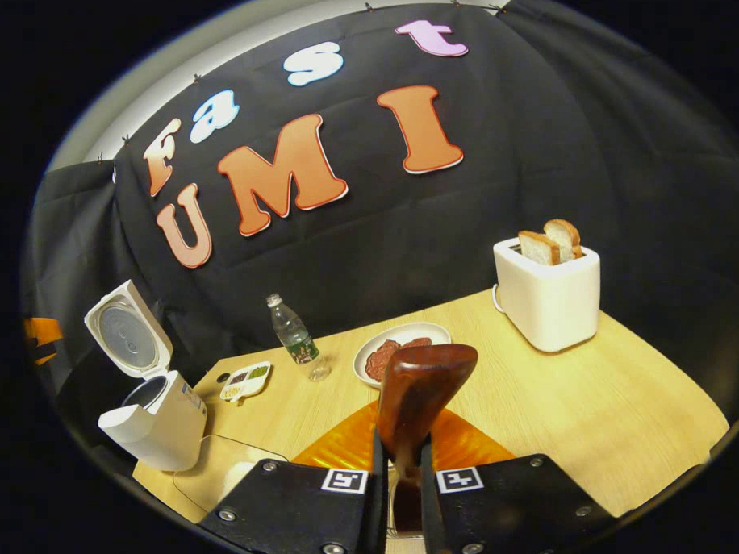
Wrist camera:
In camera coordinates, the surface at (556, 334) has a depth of 304 mm.
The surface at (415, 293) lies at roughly 731 mm from the camera.
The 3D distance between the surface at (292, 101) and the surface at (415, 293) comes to 760 mm.
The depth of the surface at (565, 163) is 514 mm.
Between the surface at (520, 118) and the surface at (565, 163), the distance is 196 mm.
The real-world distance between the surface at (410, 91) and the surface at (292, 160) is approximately 394 mm.
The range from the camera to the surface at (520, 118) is 498 mm.
